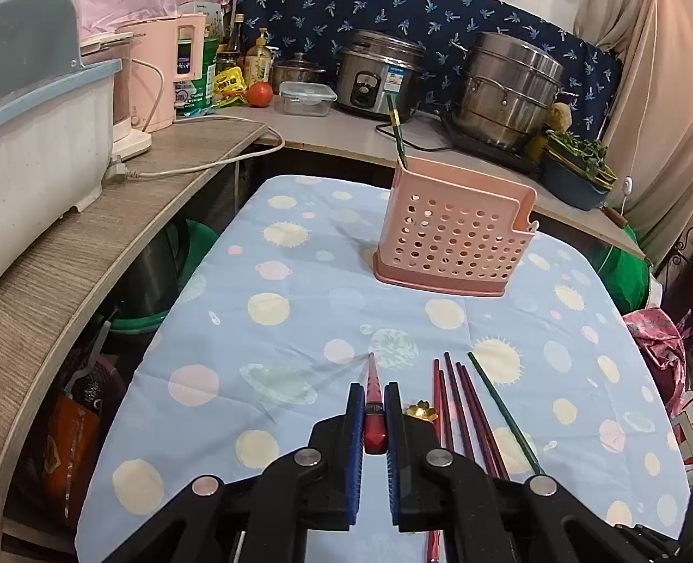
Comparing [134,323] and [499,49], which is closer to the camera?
[134,323]

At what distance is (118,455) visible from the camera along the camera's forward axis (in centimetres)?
20.0

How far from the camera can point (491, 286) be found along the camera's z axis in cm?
41.8

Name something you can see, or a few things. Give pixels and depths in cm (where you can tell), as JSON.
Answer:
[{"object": "blue spotted tablecloth", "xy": [319, 289], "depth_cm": 38.3}, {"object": "pink kettle", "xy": [166, 72]}, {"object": "curved wooden counter", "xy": [101, 235], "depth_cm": 29.6}, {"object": "steel pot", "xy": [515, 93], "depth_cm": 67.7}, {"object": "red chopstick", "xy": [374, 426]}, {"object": "rice cooker", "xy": [379, 83], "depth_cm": 79.6}]

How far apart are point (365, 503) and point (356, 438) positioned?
18.0 centimetres

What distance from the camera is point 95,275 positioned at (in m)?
0.253

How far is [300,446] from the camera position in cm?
24.4

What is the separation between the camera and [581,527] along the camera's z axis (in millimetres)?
38

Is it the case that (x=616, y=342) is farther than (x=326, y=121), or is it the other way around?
(x=326, y=121)

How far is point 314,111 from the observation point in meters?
0.798

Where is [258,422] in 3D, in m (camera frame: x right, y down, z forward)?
(-0.075, 0.115, 0.253)

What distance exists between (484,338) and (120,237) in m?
0.425

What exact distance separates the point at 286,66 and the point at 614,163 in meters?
1.209

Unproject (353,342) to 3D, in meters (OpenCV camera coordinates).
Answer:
(0.006, 0.061, 0.333)

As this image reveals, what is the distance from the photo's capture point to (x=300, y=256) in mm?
424

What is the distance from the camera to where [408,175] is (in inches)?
12.79

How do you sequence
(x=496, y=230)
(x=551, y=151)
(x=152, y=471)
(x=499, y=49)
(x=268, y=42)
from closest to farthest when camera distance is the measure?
(x=152, y=471)
(x=496, y=230)
(x=499, y=49)
(x=551, y=151)
(x=268, y=42)

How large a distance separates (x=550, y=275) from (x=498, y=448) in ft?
1.179
